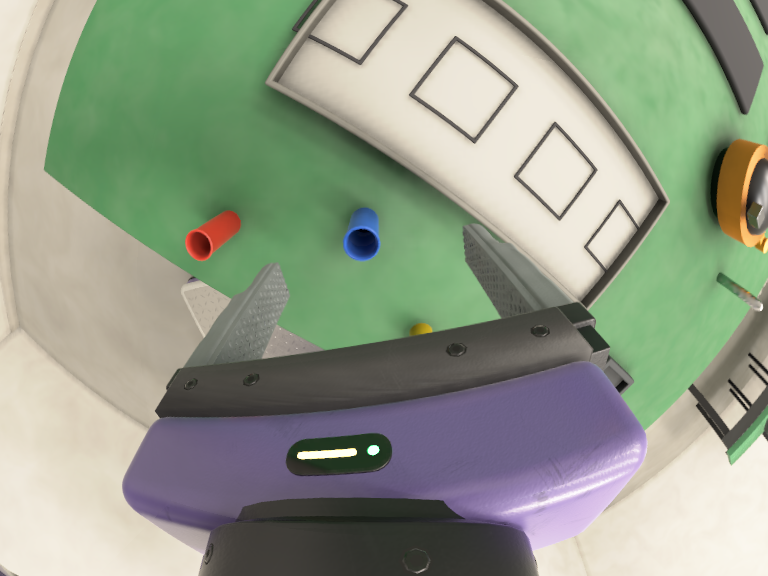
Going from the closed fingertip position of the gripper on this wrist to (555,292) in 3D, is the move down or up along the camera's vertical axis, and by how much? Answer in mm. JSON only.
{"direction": "down", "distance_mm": 17}

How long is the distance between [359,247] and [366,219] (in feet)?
0.07

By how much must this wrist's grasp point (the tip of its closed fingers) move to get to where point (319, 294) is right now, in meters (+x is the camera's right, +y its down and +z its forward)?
(-0.050, 0.021, 0.089)

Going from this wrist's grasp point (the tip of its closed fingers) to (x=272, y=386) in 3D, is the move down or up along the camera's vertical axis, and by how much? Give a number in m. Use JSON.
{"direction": "down", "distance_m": 0.039}

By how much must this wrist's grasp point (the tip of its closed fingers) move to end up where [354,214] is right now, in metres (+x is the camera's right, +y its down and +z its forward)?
(-0.015, -0.039, 0.044)

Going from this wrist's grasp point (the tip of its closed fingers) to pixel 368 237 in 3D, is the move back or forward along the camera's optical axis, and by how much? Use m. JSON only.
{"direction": "forward", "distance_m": 0.049}

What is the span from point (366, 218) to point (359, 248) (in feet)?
0.07

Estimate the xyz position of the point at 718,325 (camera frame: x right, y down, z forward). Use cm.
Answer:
(58.3, 6.5, 32.2)

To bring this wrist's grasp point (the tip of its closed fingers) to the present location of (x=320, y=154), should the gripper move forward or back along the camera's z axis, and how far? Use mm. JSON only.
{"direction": "forward", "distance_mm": 34}

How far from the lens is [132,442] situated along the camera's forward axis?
1413 millimetres

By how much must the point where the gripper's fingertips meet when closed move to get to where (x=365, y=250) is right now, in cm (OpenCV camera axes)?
(-0.5, -1.0, 2.6)

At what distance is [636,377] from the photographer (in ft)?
1.16

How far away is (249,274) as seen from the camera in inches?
10.36

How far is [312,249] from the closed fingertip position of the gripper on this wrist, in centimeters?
8.8

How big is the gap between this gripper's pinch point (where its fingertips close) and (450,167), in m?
0.10

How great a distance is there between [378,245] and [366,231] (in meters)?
0.05

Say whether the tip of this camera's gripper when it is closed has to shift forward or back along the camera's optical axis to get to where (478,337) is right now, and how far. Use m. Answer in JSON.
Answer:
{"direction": "back", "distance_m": 0.114}

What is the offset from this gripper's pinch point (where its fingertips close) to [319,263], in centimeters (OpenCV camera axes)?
(-4.7, -0.5, 7.5)

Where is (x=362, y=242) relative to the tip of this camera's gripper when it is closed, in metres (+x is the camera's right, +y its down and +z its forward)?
(-0.008, -0.017, 0.041)

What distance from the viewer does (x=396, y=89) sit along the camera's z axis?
19.1cm
